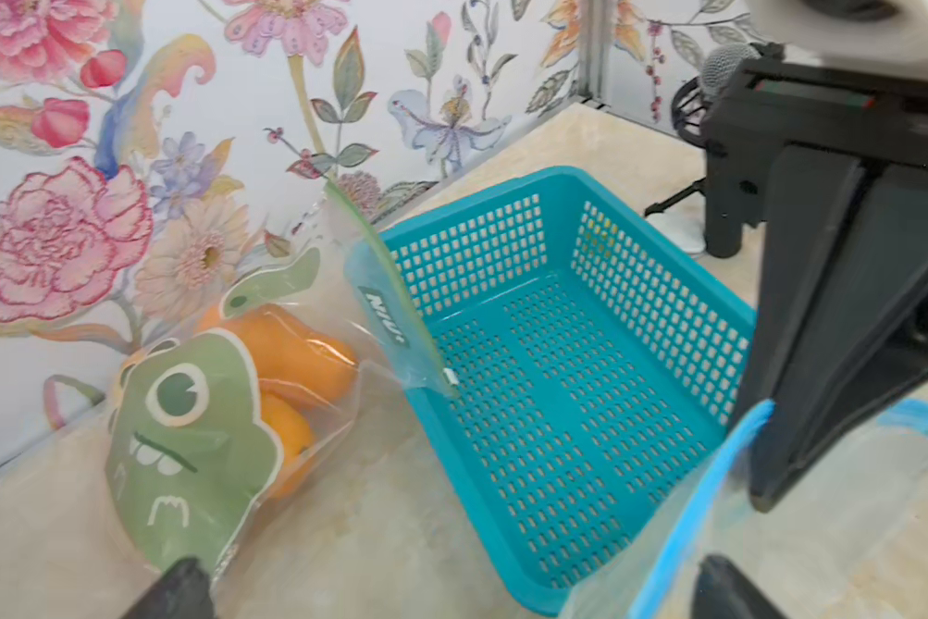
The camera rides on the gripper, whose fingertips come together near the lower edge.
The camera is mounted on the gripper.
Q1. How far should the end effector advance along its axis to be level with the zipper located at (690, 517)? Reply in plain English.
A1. The forward distance from the fingertips along the gripper's axis to the zipper located at (690, 517) is 28 millimeters.

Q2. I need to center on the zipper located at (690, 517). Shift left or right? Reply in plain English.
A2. Horizontally, the zipper located at (690, 517) is offset from the gripper to the right.

